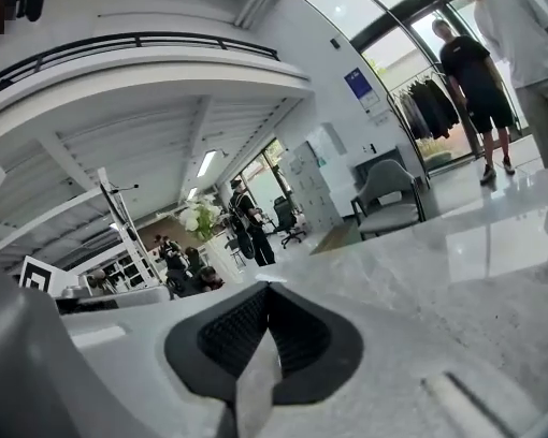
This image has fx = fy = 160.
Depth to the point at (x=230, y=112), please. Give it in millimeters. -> 2545mm
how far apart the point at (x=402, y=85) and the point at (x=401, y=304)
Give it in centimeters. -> 321.6cm
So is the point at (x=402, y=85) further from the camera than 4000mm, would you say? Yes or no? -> no
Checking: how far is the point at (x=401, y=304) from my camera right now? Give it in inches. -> 8.6in
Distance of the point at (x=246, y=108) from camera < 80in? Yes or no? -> no
